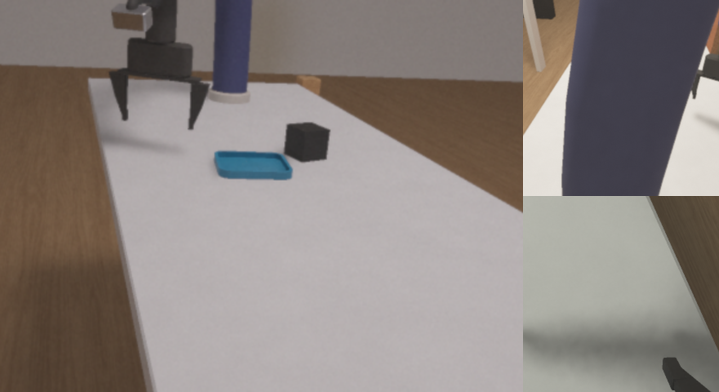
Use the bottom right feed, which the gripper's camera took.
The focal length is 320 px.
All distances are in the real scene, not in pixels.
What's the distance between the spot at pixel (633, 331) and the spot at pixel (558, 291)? 5.7 centimeters
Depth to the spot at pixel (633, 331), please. 22.1 centimeters
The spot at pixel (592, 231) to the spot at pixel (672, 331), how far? 8.6 centimeters
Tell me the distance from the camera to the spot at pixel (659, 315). 21.9 centimeters
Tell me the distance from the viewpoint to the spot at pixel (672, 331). 22.6 centimeters
